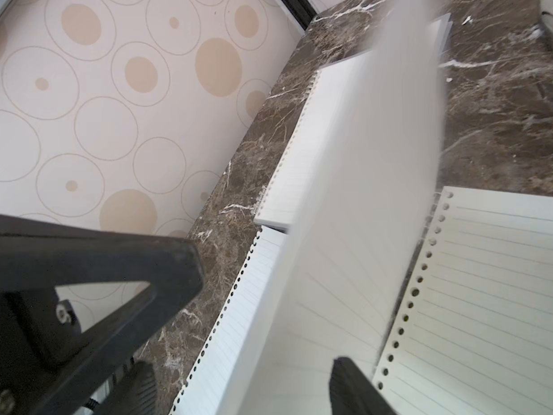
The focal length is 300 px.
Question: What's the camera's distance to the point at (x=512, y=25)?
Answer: About 0.300 m

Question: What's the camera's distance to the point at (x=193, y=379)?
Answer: About 0.356 m

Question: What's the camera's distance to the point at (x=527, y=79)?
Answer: About 0.266 m

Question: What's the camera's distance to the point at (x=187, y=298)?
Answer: About 0.093 m

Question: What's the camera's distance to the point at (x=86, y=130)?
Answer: About 0.483 m

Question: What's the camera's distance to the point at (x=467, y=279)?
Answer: About 0.223 m

